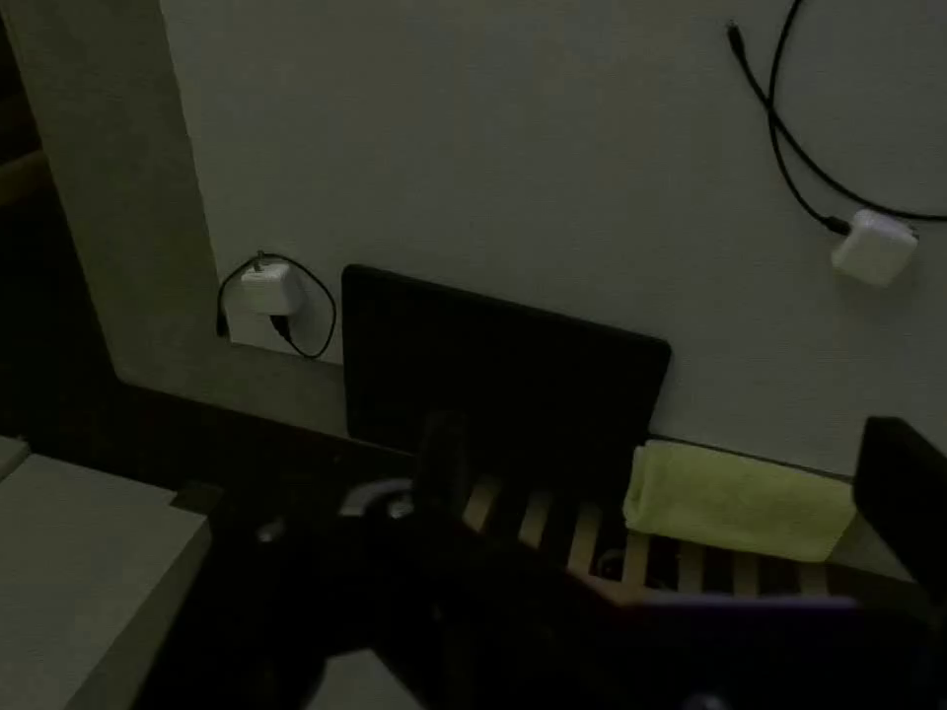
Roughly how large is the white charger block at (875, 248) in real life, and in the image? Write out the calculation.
True size: about 4.8 cm
Opposite edges: (859, 279), (892, 218)
Size in the image = sqrt((892 - 859)^2 + (279 - 218)^2) = 69 px
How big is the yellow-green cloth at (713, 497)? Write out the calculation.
True size: about 21.5 cm
Opposite edges: (630, 481), (848, 524)
Size in the image = sqrt((848 - 630)^2 + (524 - 481)^2) = 222 px
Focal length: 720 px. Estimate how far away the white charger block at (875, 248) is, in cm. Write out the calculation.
Distance from the camera = focal length * true size / size in the image = 720 * 4.8 / 69 = 50.1 cm
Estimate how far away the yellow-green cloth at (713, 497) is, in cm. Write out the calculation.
Distance from the camera = focal length * true size / size in the image = 720 * 21.5 / 222 = 69.7 cm
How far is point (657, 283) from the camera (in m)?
0.62
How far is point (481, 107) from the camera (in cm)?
56.4
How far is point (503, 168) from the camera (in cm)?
59.0
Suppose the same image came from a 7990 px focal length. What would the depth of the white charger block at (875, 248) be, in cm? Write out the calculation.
Distance from the camera = focal length * true size / size in the image = 7990 * 4.8 / 69 = 555.8 cm
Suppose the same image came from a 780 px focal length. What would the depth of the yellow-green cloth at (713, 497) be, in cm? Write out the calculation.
Distance from the camera = focal length * true size / size in the image = 780 * 21.5 / 222 = 75.5 cm
